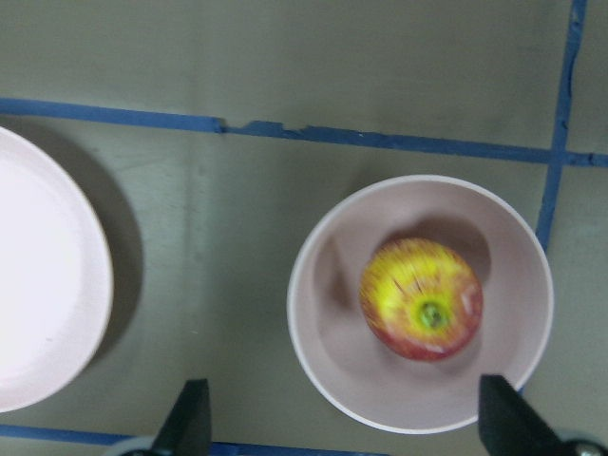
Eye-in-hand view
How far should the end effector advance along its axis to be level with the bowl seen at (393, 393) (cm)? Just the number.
12.1
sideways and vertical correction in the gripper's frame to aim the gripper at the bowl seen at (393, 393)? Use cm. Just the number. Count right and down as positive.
(4.5, 6.3)
